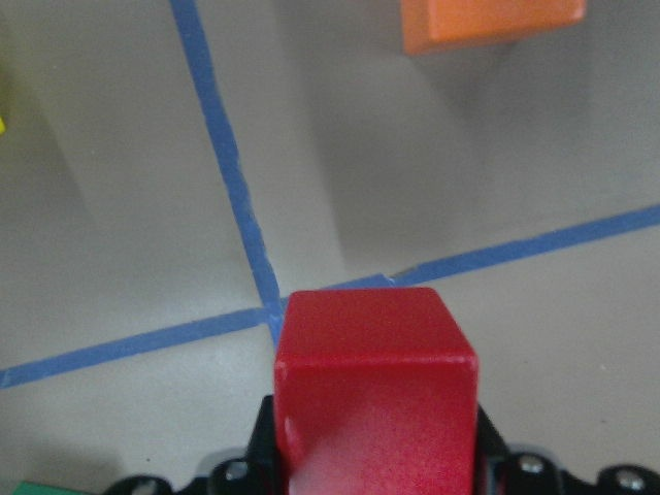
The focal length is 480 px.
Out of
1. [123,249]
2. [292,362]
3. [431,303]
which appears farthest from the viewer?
[123,249]

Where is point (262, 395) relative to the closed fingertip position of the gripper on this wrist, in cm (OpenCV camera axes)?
(-4.7, 1.7, 8.3)

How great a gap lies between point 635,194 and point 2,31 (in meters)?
0.276

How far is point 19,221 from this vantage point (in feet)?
0.692

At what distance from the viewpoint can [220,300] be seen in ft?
0.742

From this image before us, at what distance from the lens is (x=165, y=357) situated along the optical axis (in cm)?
23.4

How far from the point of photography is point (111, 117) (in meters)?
0.198

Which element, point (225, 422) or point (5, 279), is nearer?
point (5, 279)

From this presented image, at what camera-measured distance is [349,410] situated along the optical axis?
12.0 cm

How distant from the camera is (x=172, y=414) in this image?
9.64 inches

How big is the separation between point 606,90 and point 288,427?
0.188 meters

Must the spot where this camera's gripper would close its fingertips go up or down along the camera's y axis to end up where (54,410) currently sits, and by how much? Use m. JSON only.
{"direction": "down", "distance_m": 0.024}

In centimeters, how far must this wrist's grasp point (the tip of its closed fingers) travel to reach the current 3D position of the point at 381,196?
9.7

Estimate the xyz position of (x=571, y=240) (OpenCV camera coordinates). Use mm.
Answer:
(112, -4, 222)

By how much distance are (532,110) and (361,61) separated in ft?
0.249

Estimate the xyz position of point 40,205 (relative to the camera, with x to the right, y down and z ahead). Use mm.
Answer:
(-127, -19, 209)

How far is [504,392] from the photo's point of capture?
0.810 feet

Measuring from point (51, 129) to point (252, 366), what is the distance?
0.139 metres

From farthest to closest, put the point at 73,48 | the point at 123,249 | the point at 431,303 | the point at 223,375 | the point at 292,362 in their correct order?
the point at 223,375 → the point at 123,249 → the point at 73,48 → the point at 431,303 → the point at 292,362

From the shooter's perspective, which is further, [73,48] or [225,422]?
[225,422]

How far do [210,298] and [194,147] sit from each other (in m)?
0.070

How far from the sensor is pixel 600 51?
19.6 cm

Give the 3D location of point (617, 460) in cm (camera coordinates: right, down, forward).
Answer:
(15.9, 11.7, 26.4)

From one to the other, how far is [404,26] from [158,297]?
159 millimetres

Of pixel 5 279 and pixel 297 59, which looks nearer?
pixel 297 59

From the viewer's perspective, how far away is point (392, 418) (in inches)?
4.76

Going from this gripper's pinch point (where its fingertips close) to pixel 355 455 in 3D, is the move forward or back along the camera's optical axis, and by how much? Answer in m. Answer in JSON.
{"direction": "back", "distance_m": 0.037}
